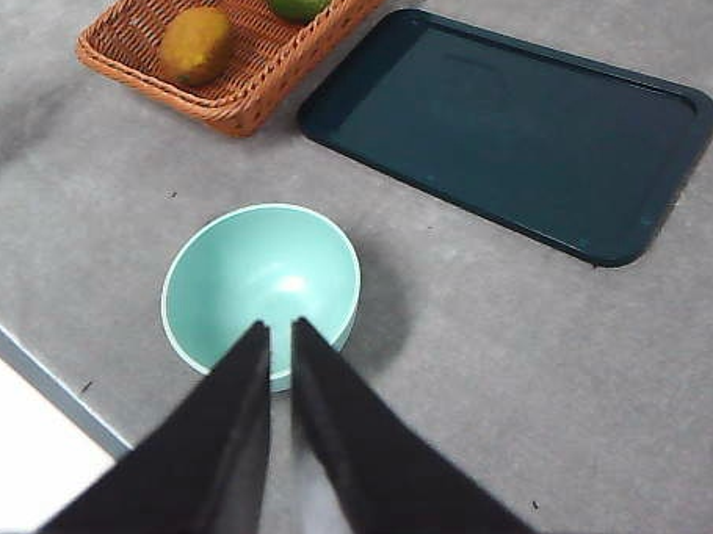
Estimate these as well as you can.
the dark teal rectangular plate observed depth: 20.2 inches.
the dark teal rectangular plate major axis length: 10.6 inches.
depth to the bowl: 18.3 inches.
